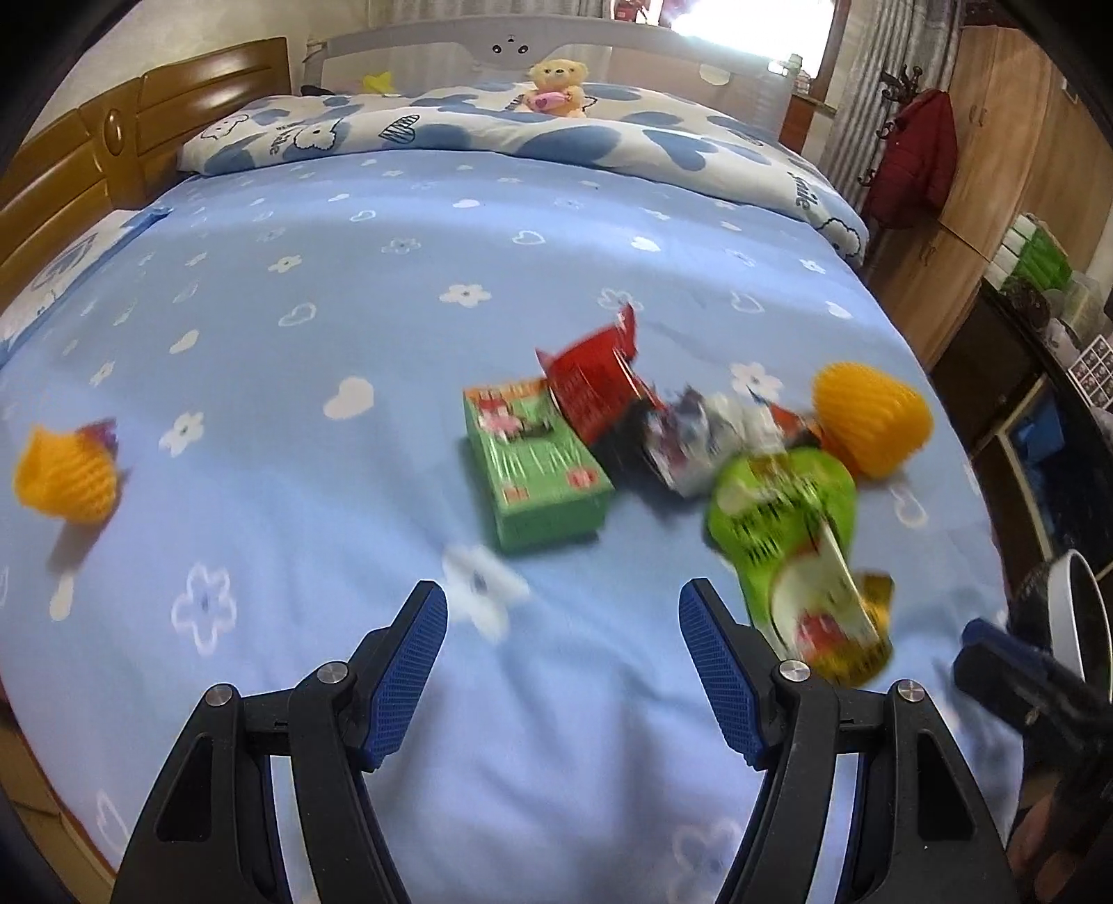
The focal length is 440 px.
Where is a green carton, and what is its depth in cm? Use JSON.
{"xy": [550, 494], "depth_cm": 17.9}
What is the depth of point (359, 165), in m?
0.64
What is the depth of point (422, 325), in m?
0.31
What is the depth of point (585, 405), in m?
0.20
